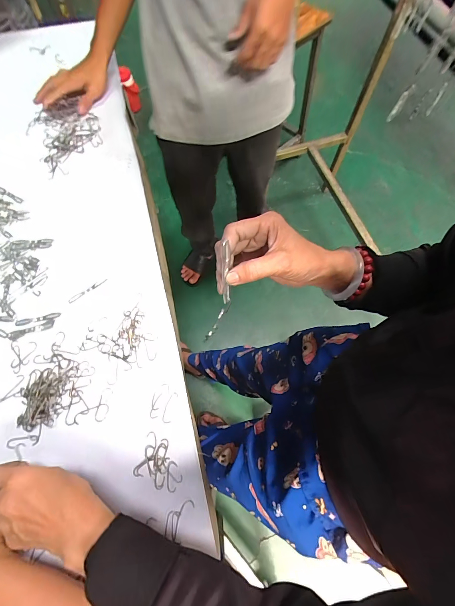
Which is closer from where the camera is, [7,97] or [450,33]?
[450,33]

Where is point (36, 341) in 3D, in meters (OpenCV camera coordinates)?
(-0.289, 0.058, 0.442)

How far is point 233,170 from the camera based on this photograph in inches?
33.74

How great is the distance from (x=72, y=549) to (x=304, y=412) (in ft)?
1.131

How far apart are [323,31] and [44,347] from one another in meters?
1.665

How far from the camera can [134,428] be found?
1.307 ft

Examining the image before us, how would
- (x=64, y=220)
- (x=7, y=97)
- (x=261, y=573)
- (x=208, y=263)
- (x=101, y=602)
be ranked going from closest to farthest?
(x=101, y=602), (x=64, y=220), (x=7, y=97), (x=261, y=573), (x=208, y=263)

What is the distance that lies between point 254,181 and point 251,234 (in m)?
0.767

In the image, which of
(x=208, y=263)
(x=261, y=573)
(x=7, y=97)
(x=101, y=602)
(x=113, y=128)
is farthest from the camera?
(x=208, y=263)

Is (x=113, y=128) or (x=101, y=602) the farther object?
(x=113, y=128)

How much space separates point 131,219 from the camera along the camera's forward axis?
529 millimetres

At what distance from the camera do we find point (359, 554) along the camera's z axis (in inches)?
14.02

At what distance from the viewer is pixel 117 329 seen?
45.1 cm

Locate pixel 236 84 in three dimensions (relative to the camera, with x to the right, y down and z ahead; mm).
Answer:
(18, -439, 586)

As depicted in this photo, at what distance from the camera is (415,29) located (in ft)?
2.754

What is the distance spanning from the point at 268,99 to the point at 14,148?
1.810 feet

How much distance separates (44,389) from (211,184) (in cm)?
71.3

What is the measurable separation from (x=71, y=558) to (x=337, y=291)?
1.218 feet

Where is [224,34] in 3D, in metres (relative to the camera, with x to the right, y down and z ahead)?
(-0.005, -0.469, 0.509)

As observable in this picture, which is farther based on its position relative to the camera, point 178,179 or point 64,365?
point 178,179

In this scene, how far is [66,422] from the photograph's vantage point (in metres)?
0.399

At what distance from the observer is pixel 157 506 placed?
36.4cm

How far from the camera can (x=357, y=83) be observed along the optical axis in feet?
6.019
